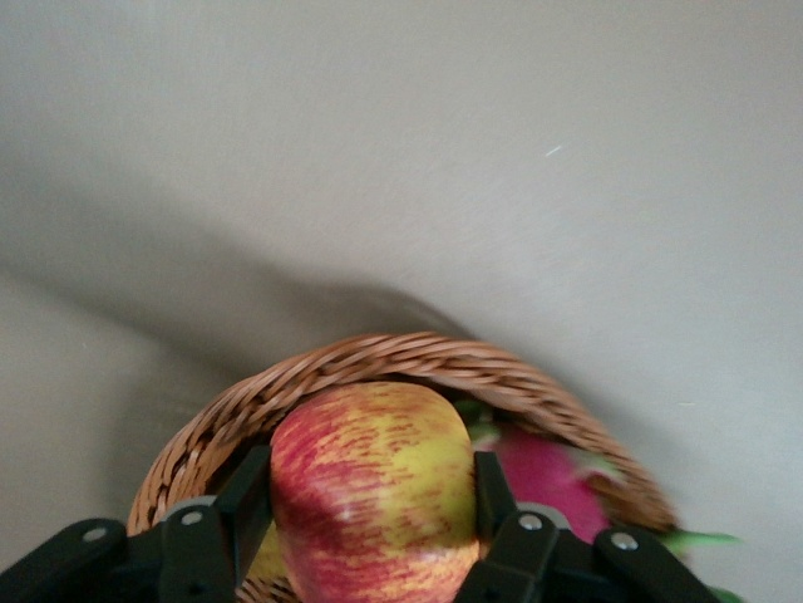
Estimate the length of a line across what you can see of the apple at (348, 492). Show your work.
True span ≈ 5.8 cm
Endpoints: (271, 492), (473, 492)
Span in the image = 473 - 271 = 202 px
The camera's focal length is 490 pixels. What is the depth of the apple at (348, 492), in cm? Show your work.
Distance = focal length × true span / span in the image = 490 × 5.8 / 202 = 14.1 cm
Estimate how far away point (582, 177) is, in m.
0.274
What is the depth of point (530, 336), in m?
0.298
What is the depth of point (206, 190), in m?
0.232
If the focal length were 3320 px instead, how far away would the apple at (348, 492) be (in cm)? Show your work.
Distance = focal length × true span / span in the image = 3320 × 5.8 / 202 = 95.3 cm
